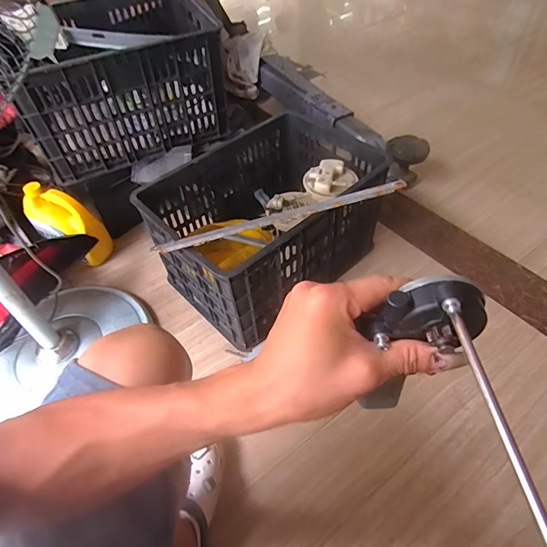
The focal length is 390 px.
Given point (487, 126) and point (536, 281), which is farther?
point (487, 126)

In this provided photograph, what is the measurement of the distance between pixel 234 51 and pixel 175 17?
1.998 feet

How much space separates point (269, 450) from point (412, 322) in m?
0.570

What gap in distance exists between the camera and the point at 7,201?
1.018 meters

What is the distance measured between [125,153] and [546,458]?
3.681 ft

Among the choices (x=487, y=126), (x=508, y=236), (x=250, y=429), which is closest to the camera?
(x=250, y=429)

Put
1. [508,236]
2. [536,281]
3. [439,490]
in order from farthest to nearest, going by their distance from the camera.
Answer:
[508,236], [536,281], [439,490]

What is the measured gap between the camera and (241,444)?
72.4 cm

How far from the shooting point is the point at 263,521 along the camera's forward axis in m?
0.657

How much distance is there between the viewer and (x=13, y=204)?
3.292ft

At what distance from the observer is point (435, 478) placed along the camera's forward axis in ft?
2.268

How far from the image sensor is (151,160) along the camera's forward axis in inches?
39.96

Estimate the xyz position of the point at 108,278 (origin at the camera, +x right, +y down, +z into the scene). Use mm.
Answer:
(-448, 13, 1043)

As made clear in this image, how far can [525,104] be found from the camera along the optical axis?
152.0 cm

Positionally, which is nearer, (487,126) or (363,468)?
(363,468)

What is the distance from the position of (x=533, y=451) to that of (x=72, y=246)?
40.64 inches

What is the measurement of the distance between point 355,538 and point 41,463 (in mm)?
570

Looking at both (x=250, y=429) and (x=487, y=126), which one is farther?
(x=487, y=126)

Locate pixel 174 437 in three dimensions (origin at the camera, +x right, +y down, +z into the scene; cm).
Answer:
(-6.6, 10.8, 25.5)

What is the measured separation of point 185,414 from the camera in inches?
9.94

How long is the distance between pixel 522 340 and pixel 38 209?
3.878 feet

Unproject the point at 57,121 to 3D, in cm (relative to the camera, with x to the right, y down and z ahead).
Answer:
(-47.9, -33.7, 85.2)

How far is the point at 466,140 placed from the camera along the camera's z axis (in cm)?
133.2
